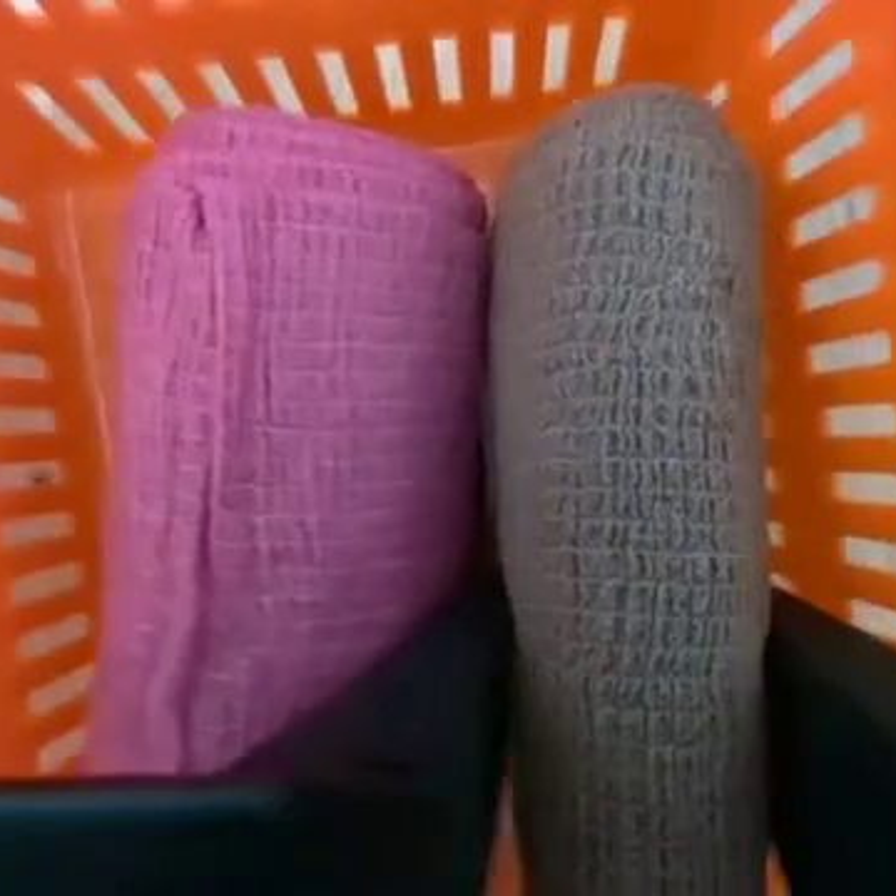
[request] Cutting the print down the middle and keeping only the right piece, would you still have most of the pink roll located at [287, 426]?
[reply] No
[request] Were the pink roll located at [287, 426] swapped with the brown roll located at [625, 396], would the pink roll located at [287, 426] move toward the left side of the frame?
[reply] No
